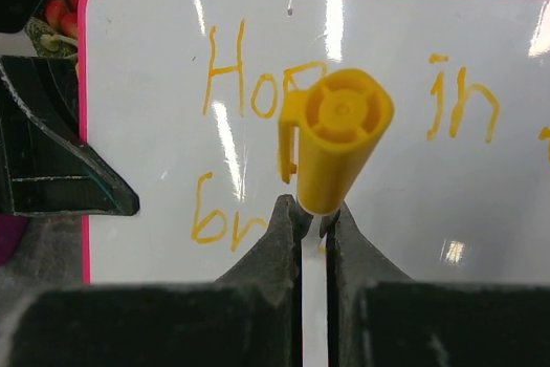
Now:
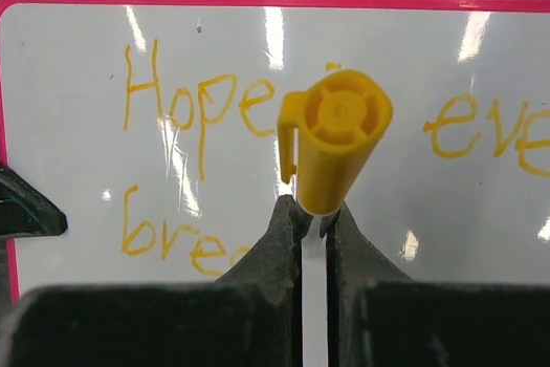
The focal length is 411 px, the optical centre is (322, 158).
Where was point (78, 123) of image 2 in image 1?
[156, 104]
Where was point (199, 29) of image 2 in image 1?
[290, 12]
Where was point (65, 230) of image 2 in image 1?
[137, 211]
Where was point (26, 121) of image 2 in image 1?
[107, 99]
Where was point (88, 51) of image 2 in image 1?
[172, 31]
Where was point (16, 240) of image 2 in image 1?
[90, 217]
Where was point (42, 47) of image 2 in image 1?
[127, 25]
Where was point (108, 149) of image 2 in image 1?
[185, 133]
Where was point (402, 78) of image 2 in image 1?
[520, 75]
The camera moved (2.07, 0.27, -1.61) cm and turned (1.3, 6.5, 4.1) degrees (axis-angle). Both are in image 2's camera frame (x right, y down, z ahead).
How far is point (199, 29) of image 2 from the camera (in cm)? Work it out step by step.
Same point in image 1: (290, 12)
Lens distortion: small
Corrected for the turn = (290, 12) rotated by (-1.3, -6.5, -4.1) degrees = (233, 24)
Disparity in x = 233 − 199 = 34 px
Pixels from centre = 233 − 322 = -89 px
Depth = (focal length × move right − pixels from centre × move ahead) ÷ disparity = (411 × 2.07 − (-89) × (-1.61)) ÷ 34 = (850.77 − 143.29) ÷ 34 = 707.48 ÷ 34 = 20.8 cm
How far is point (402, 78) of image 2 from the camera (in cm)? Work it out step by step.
Same point in image 1: (520, 75)
Lens distortion: small
Corrected for the turn = (520, 75) rotated by (-1.3, -6.5, -4.1) degrees = (459, 77)
Disparity in x = 459 − 402 = 57 px
Pixels from centre = 459 − 322 = 137 px
Depth = (focal length × move right − pixels from centre × move ahead) ÷ disparity = (411 × 2.07 − 137 × (-1.61)) ÷ 57 = (850.77 − (-220.57)) ÷ 57 = 1071.34 ÷ 57 = 18.8 cm
